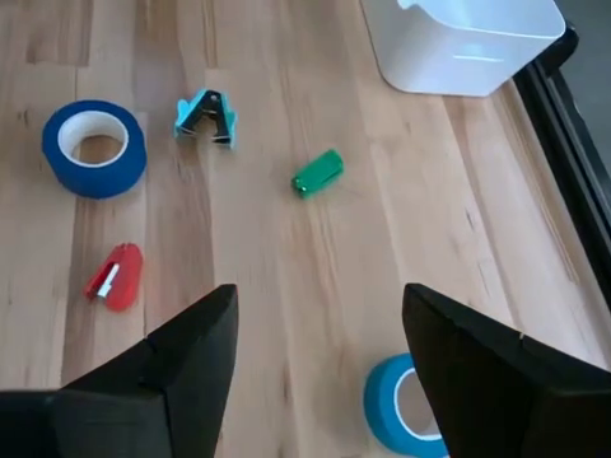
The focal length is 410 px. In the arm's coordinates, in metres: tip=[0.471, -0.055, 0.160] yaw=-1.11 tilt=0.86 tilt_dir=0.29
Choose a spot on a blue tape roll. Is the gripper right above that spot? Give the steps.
Blue tape roll: pixel (89, 118)
Where the gripper would land: (252, 380)
Offset right in the picture ≈ -0.121 m
Offset up in the picture ≈ 0.158 m
Picture right, in the arm's axes = (cos(yaw), sin(yaw)) = (cos(-1.11), sin(-1.11)) = (0.445, -0.896)
Picture up, in the arm's axes = (-sin(yaw), cos(yaw)) = (0.896, 0.445)
Move = offset right × picture right + offset up × picture up = -0.121 × (0.445, -0.896) + 0.158 × (0.896, 0.445) = (0.088, 0.179) m
Goal = tip + move = (0.471, -0.055) + (0.088, 0.179) = (0.559, 0.124) m
Distance to move = √(0.088² + 0.179²) = 0.199 m
Lined up (within 0.02 m)? 0.199 ≥ 0.02, so no
